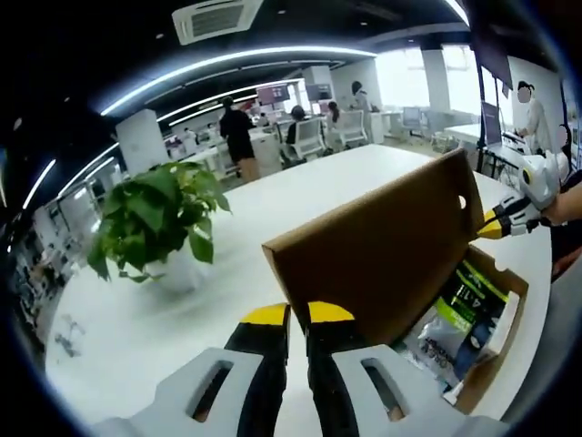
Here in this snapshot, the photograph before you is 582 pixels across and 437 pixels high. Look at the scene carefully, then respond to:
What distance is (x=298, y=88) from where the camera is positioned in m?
5.211

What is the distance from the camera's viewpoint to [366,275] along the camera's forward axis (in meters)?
0.138

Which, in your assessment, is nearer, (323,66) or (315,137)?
(315,137)

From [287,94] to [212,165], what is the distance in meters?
1.844

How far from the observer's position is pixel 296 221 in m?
0.562

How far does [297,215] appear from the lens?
23.26 inches

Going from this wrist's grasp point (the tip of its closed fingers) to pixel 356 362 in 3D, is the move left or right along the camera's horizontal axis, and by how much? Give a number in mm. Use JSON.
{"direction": "right", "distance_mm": 24}

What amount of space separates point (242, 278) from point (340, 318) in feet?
1.196

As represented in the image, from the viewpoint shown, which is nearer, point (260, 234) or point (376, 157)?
point (260, 234)

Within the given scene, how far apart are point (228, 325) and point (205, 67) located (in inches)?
194.83

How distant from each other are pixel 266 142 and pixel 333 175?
7.785ft

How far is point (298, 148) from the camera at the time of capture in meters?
2.601

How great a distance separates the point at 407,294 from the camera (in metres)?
0.164

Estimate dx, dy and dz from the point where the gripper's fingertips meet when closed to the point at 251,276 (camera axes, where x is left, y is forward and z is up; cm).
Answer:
(10.3, 28.5, -8.3)

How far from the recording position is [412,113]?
11.620 feet

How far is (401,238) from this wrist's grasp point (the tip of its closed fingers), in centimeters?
10.4

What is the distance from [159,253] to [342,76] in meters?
6.910

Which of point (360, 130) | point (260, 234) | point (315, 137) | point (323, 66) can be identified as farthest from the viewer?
point (323, 66)

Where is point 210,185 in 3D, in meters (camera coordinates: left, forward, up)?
(0.207, 0.415, 0.074)

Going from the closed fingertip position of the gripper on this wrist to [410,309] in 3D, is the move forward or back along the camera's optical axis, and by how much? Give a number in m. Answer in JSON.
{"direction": "forward", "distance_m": 0.047}

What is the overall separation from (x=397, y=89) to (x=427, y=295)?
571.2 cm

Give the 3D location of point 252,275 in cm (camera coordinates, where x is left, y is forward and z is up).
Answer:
(10.4, 41.1, -13.1)

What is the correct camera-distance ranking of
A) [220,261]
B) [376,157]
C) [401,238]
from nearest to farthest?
[401,238] → [220,261] → [376,157]

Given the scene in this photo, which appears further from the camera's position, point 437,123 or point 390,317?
point 437,123

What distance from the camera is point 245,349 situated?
6.3cm

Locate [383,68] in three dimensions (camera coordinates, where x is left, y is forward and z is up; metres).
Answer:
(-2.418, 3.854, 4.214)

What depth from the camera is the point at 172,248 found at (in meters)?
0.312
